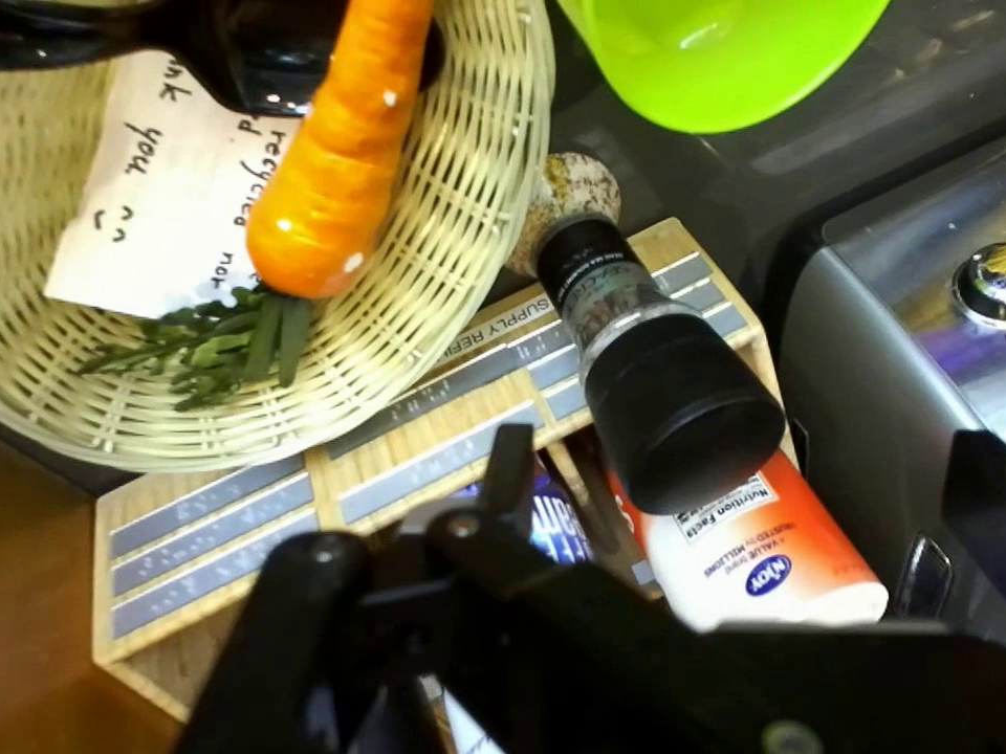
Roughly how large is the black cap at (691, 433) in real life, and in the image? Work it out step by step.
Actual size ≈ 6.6 cm
Opposite edges: (619, 337), (733, 490)
Apparent size = √((733 - 619)² + (490 - 337)²) = 191 px
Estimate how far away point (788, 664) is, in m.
0.089
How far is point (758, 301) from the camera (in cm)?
44.1
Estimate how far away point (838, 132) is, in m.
0.376
